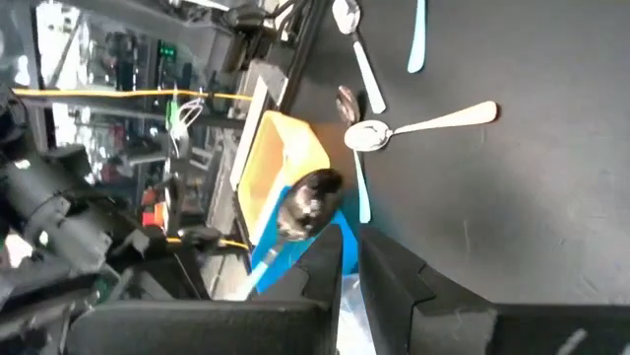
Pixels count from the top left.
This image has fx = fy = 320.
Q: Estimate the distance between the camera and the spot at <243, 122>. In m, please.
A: Somewhere near 2.26 metres.
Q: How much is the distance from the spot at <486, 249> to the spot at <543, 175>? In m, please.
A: About 0.07 metres apart.
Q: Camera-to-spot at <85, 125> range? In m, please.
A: The camera is 3.05 metres from the spot at <85, 125>.
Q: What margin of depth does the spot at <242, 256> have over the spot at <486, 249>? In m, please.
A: Close to 2.75 metres.
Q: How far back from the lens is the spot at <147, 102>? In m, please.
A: Close to 3.09 metres.
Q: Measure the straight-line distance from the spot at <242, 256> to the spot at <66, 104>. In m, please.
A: It's about 2.06 metres.
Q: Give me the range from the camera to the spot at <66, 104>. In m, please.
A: About 2.77 metres.
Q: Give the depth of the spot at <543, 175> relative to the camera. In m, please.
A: Approximately 0.22 metres.
